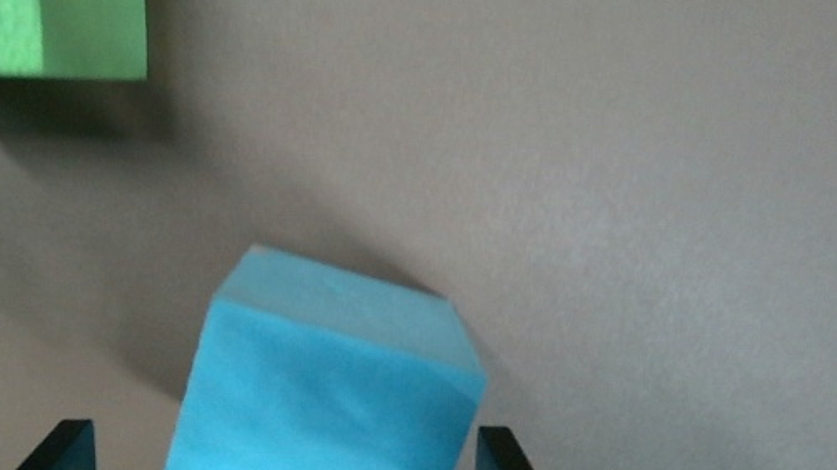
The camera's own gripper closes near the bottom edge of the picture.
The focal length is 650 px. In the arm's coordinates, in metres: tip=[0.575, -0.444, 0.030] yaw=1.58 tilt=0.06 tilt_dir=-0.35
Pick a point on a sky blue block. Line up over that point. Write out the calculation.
Sky blue block: at (323, 450)
Where the gripper would land: (287, 458)
Gap right in the picture ≈ 0.010 m
Gap up in the picture ≈ 0.015 m
Picture right, in the arm's axes = (cos(yaw), sin(yaw)) = (cos(1.58), sin(1.58)) = (-0.009, 1.000)
Picture up, in the arm's axes = (-sin(yaw), cos(yaw)) = (-1.000, -0.009)
Move = gap right × picture right + gap up × picture up = 0.010 × (-0.009, 1.000) + 0.015 × (-1.000, -0.009) = (-0.015, 0.010) m
Goal = tip + move = (0.575, -0.444) + (-0.015, 0.010) = (0.560, -0.434) m
Distance to move = √((-0.015)² + 0.010²) = 0.018 m
Lined up before moving (within 0.02 m)? 0.018 < 0.02, so yes
